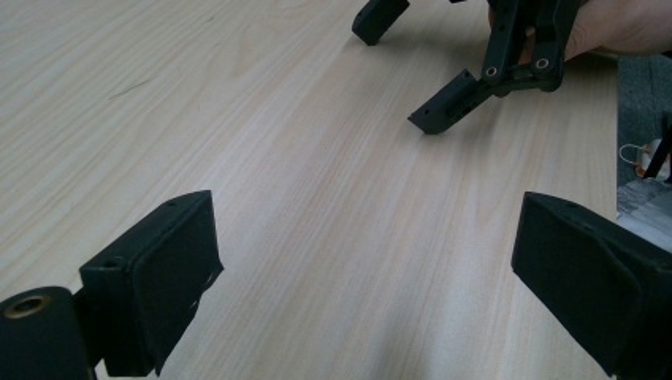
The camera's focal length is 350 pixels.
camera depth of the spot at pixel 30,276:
16 cm
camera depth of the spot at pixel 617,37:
19 cm
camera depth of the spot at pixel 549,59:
16 cm
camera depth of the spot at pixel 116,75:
24 cm
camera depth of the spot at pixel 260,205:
18 cm
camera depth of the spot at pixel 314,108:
22 cm
